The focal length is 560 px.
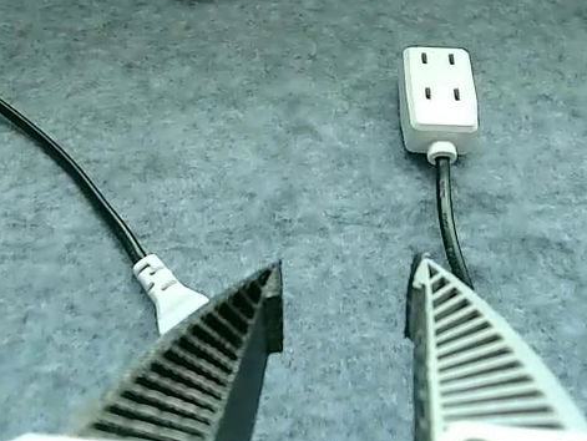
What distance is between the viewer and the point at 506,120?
25.2 centimetres

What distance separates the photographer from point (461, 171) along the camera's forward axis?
0.234 m

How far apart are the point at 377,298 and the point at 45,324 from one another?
0.111 metres

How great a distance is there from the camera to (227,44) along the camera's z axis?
0.269 m

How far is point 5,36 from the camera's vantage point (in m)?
0.263

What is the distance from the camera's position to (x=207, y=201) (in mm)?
219

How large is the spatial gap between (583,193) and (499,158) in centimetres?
3.7

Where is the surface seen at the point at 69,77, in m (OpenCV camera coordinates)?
(-0.098, -0.063, 0.251)

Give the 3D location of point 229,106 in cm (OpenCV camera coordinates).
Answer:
(-2.8, -5.0, 24.6)

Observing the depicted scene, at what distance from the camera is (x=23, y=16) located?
0.891ft

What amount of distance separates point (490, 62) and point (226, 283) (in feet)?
0.570

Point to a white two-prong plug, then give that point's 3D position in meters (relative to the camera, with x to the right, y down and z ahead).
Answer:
(168,290), at (-0.041, 0.023, 0.188)

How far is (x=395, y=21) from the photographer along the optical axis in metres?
0.287

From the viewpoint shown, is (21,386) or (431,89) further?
(431,89)

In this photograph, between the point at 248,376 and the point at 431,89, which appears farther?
the point at 431,89

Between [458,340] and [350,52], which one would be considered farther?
[350,52]

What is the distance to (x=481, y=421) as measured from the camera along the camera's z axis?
8.2cm

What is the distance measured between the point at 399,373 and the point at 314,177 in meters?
0.084
